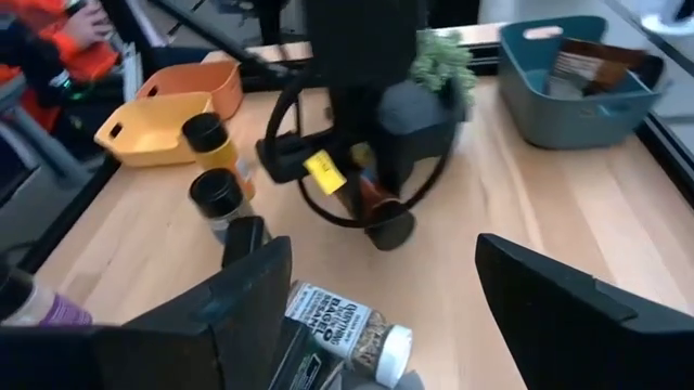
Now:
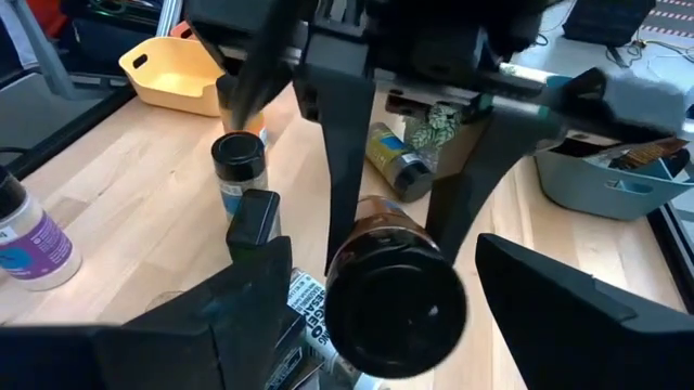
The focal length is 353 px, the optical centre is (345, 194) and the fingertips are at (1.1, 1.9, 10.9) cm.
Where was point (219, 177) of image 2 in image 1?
[205, 216]
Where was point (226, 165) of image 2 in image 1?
[206, 203]
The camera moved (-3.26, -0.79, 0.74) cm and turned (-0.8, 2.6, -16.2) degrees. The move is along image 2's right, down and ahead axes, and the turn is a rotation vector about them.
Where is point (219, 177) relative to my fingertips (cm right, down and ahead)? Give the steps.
In image 1: (205, 216)
Lens distortion: small
Without the rotation = (205, 216) rotated by (0.8, -2.6, 16.2) degrees = (186, 169)
Disparity in x = 186 - 219 = -33 px
Pixels from centre = 186 - 345 = -159 px
Depth = (focal length × move right - pixels from centre × move ahead) / disparity = (353 × (-3.26) - (-159) × 0.74) / (-33) = (-1150.78 - (-117.66)) / (-33) = -1033.12 / (-33) = 31.3 cm
Right of the camera = (x - centre x) × depth / focal length = (219 - 345) × 31.3 / 353 = -11.2 cm
Down from the camera = (y - centre y) × depth / focal length = (177 - 194) × 31.3 / 353 = -1.5 cm
From the fingertips = (right, down, depth) - fingertips = (-11.2, -1.5, 31.3) - (1.1, 1.9, 10.9) = (-12.3, -3.4, 20.4) cm
Would the fingertips close on that exact spot? no
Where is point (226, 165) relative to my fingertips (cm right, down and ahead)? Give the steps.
In image 1: (206, 203)
Lens distortion: small
Without the rotation = (206, 203) rotated by (0.8, -2.6, 16.2) degrees = (191, 156)
Disparity in x = 191 - 226 = -35 px
Pixels from centre = 191 - 345 = -154 px
Depth = (focal length × move right - pixels from centre × move ahead) / disparity = (353 × (-3.26) - (-154) × 0.74) / (-35) = (-1150.78 - (-113.96)) / (-35) = -1036.82 / (-35) = 29.6 cm
Right of the camera = (x - centre x) × depth / focal length = (226 - 345) × 29.6 / 353 = -10.0 cm
Down from the camera = (y - centre y) × depth / focal length = (165 - 194) × 29.6 / 353 = -2.4 cm
From the fingertips = (right, down, depth) - fingertips = (-10.0, -2.4, 29.6) - (1.1, 1.9, 10.9) = (-11.1, -4.3, 18.7) cm
Would the fingertips close on that exact spot? no
